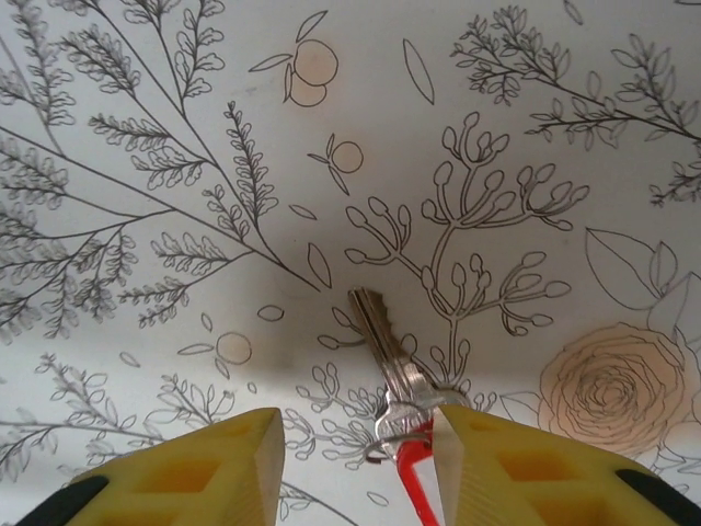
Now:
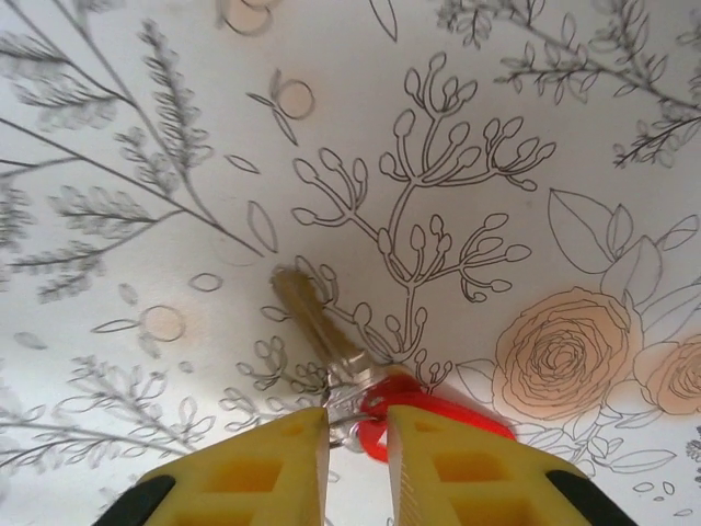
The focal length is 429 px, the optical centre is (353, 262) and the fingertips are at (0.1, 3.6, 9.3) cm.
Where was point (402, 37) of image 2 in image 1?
[439, 101]
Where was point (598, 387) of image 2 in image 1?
[654, 426]
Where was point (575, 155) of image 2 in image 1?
[610, 196]
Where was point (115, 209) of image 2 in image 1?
[200, 251]
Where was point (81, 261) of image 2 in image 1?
[171, 293]
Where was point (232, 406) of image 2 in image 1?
[291, 425]
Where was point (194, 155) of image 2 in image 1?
[263, 205]
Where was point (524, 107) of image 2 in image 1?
[555, 155]
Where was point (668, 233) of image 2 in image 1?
out of view
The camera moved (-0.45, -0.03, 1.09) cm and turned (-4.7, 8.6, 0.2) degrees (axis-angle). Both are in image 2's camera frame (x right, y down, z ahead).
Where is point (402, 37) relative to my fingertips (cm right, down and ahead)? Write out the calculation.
Same point in image 1: (439, 101)
Lens distortion: small
With the camera's turn undone = (439, 101) rotated by (4.7, -8.6, -0.2) degrees = (375, 63)
Shift in x = 375 - 402 = -27 px
Pixels from centre = 375 - 353 = 22 px
Depth = (focal length × move right - pixels from centre × move ahead) / shift = (429 × (-0.45) - 22 × 1.09) / (-27) = (-193.05 - 23.98) / (-27) = -217.03 / (-27) = 8.0 cm
Right of the camera = (x - centre x) × depth / focal length = (402 - 353) × 8.0 / 429 = 0.9 cm
Down from the camera = (y - centre y) × depth / focal length = (37 - 262) × 8.0 / 429 = -4.2 cm
Offset = (right, down, depth) - fingertips = (0.9, -4.2, 8.0) - (0.1, 3.6, 9.3) = (0.8, -7.8, -1.3) cm
Would the fingertips close on that exact spot? no
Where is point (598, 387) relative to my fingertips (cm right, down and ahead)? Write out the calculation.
Same point in image 1: (654, 426)
Lens distortion: small
With the camera's turn undone = (654, 426) rotated by (4.7, -8.6, -0.2) degrees = (561, 374)
Shift in x = 561 - 598 = -37 px
Pixels from centre = 561 - 353 = 208 px
Depth = (focal length × move right - pixels from centre × move ahead) / shift = (429 × (-0.45) - 208 × 1.09) / (-37) = (-193.05 - 226.72) / (-37) = -419.77 / (-37) = 11.3 cm
Right of the camera = (x - centre x) × depth / focal length = (598 - 353) × 11.3 / 429 = 6.5 cm
Down from the camera = (y - centre y) × depth / focal length = (387 - 262) × 11.3 / 429 = 3.3 cm
Offset = (right, down, depth) - fingertips = (6.5, 3.3, 11.3) - (0.1, 3.6, 9.3) = (6.4, -0.3, 2.0) cm
Would the fingertips close on that exact spot? no
